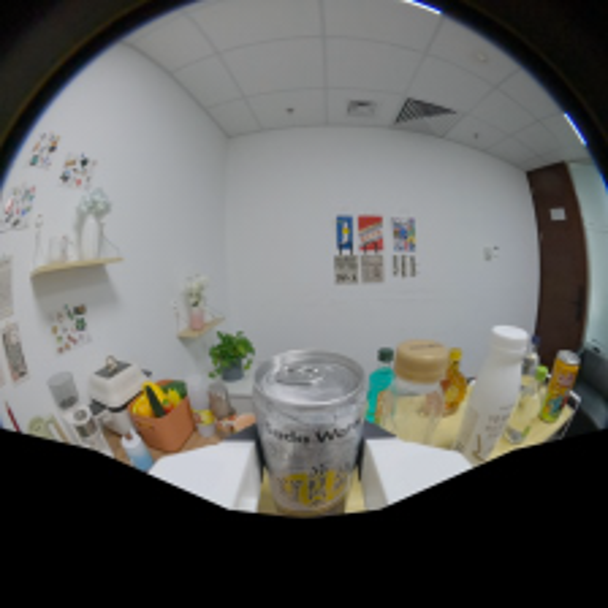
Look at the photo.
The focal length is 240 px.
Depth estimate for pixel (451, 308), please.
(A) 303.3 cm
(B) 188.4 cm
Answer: B
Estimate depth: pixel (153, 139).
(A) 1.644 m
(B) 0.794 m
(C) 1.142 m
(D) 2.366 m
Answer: B
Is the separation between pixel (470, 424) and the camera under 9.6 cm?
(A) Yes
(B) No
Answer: B
